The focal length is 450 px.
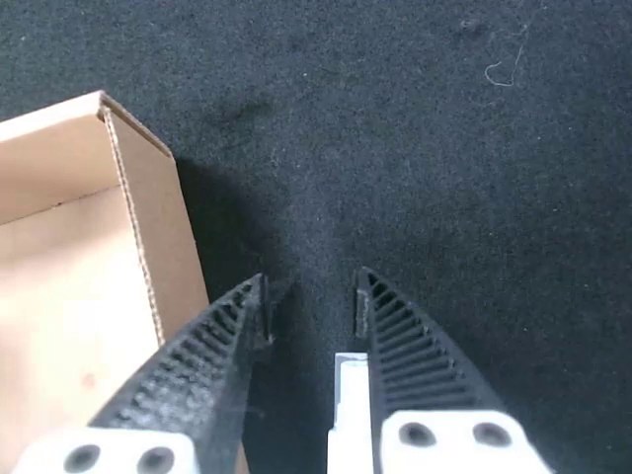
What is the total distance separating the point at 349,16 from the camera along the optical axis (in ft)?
0.575

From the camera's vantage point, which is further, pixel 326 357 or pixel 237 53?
pixel 237 53

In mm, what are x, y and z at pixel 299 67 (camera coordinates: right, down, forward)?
(-4, -64, 174)

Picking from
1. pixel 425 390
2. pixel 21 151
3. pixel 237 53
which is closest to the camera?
pixel 425 390

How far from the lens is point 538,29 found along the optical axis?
164 millimetres

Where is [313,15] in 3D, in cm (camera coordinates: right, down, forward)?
(0.1, -8.5, 17.7)

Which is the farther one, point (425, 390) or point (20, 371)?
point (20, 371)

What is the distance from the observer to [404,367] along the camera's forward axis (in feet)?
0.308

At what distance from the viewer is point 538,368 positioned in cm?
14.5

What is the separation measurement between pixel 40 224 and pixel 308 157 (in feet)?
0.355

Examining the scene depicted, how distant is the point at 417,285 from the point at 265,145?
7.7 cm

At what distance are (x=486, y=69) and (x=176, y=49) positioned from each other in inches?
4.79

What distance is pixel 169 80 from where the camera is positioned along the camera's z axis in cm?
18.1

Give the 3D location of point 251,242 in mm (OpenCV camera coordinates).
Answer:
(-22, 4, 165)

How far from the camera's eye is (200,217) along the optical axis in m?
0.169

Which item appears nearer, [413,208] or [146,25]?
[413,208]

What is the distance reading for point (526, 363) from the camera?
0.477 ft

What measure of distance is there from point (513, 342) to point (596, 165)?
0.067 metres

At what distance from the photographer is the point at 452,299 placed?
152mm

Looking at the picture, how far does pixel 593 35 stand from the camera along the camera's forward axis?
0.161 meters

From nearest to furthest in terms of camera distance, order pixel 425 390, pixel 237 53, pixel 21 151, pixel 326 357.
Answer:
pixel 425 390 < pixel 21 151 < pixel 326 357 < pixel 237 53

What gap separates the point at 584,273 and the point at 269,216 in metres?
0.109

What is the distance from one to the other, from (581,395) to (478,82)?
11.1 cm
